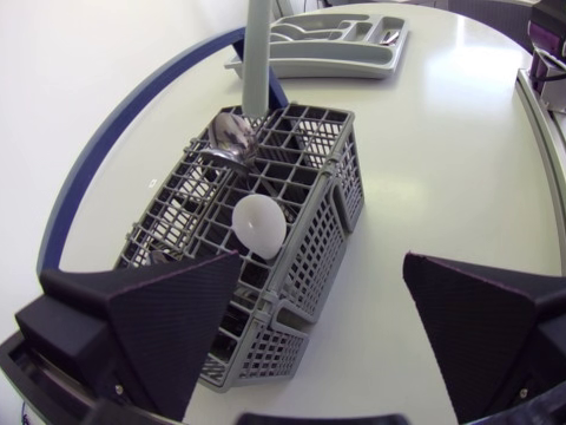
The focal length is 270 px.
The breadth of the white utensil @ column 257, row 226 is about 0.032 m.
